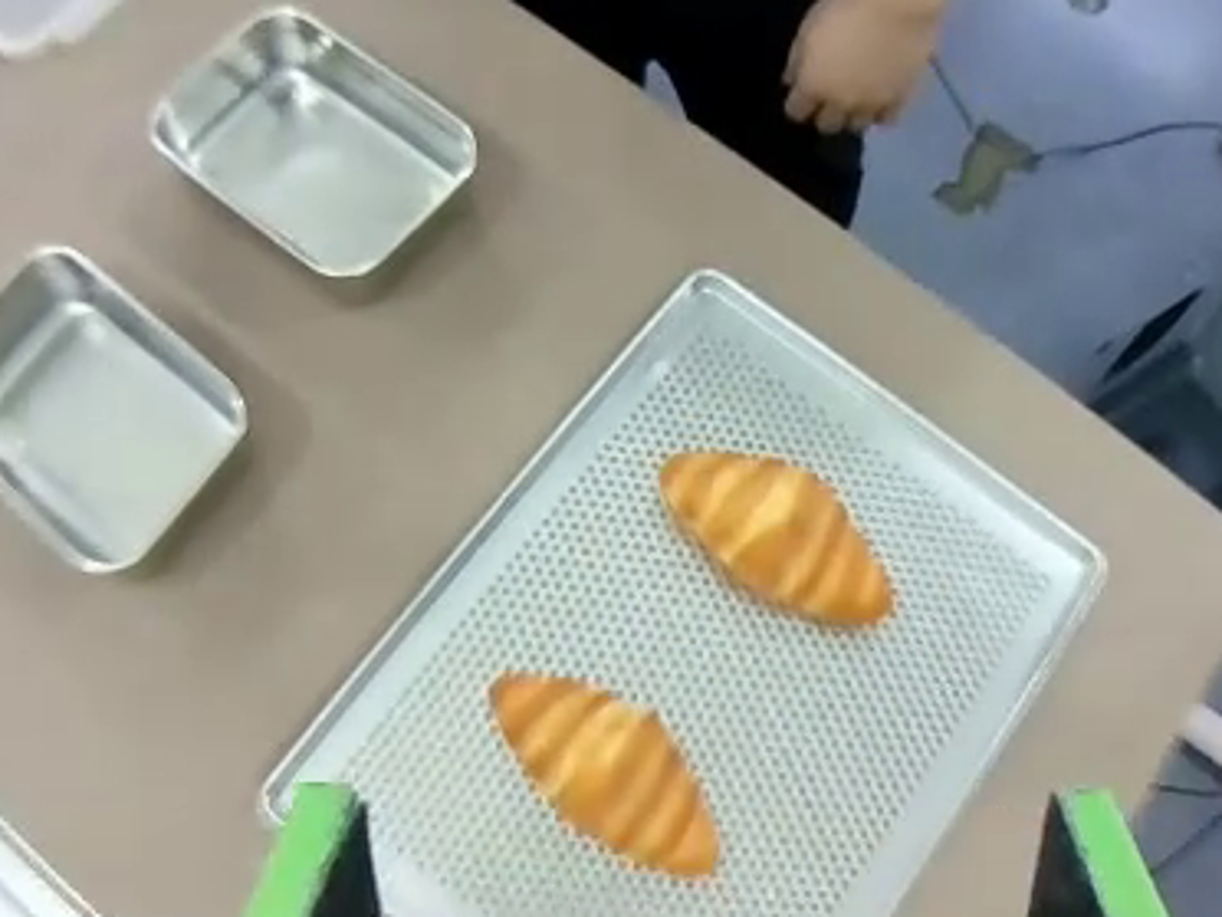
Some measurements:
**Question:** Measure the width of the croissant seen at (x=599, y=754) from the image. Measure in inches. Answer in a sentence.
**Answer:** The estimated width of the croissant seen at (x=599, y=754) is 2.7 in.

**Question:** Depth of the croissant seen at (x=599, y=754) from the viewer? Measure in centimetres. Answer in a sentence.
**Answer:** Seen from the camera, the croissant seen at (x=599, y=754) lies at a depth of 57.5 cm.

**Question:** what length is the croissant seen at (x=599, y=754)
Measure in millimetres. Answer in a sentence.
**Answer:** The maximum extent of the croissant seen at (x=599, y=754) is roughly 140 mm.

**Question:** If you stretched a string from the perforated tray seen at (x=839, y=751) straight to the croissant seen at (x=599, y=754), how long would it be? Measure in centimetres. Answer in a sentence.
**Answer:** Measured in 3D, the distance from the perforated tray seen at (x=839, y=751) to the croissant seen at (x=599, y=754) is 14.1 cm.

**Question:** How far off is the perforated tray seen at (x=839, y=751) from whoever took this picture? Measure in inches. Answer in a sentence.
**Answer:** The camera is separated from the perforated tray seen at (x=839, y=751) by 25.2 in.

